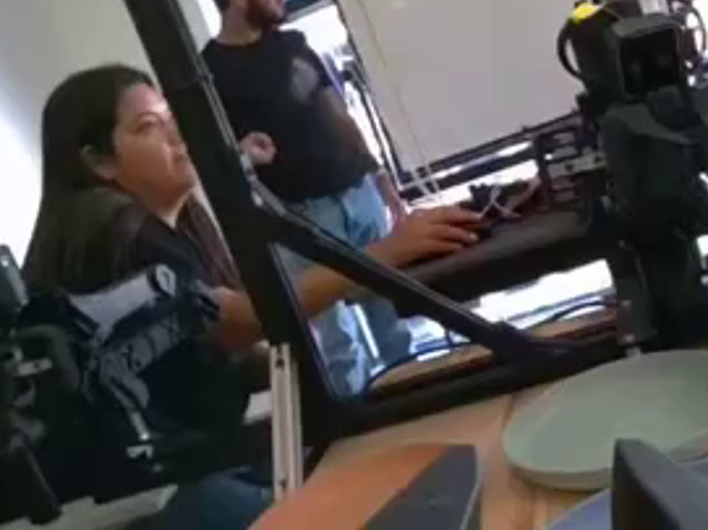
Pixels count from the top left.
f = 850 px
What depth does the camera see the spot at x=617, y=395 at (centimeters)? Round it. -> 67 cm
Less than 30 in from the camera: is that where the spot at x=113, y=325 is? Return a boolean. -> false
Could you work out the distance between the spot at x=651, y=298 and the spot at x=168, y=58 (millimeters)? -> 476 mm
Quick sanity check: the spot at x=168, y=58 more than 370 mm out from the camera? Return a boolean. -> true
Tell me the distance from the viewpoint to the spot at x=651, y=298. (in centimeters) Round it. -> 73 cm
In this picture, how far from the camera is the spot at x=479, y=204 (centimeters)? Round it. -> 134 cm
